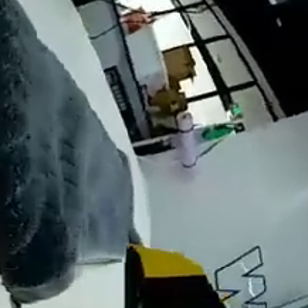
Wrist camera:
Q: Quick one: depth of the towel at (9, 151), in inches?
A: 4.7 inches
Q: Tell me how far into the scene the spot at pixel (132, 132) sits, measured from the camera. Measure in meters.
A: 2.795 meters
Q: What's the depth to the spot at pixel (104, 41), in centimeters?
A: 219.4 centimeters
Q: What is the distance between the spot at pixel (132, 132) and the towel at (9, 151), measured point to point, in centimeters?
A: 268.7 centimeters
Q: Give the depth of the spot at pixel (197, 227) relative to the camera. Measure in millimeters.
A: 2893 millimeters
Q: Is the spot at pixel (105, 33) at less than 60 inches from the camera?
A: No
